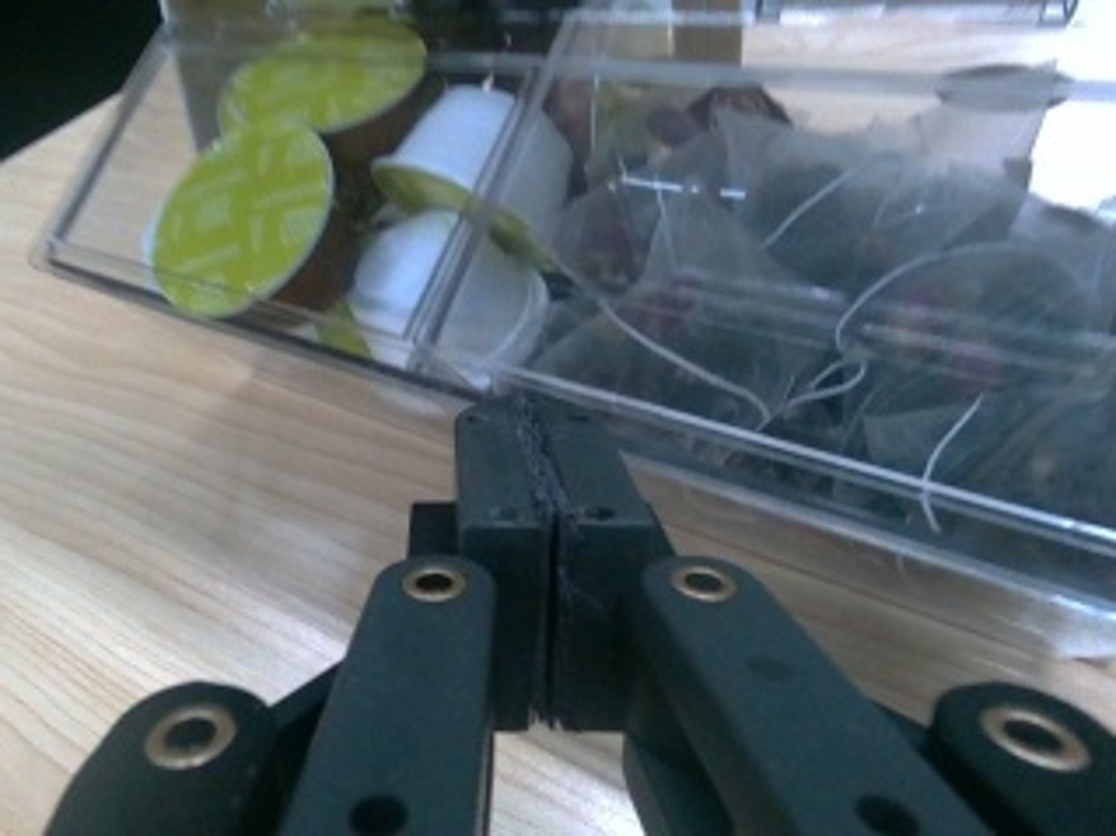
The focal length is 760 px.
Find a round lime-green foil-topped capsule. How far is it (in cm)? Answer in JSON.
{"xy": [243, 215], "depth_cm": 18.1}
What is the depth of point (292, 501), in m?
0.239
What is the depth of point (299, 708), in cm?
6.5
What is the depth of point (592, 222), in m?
0.177
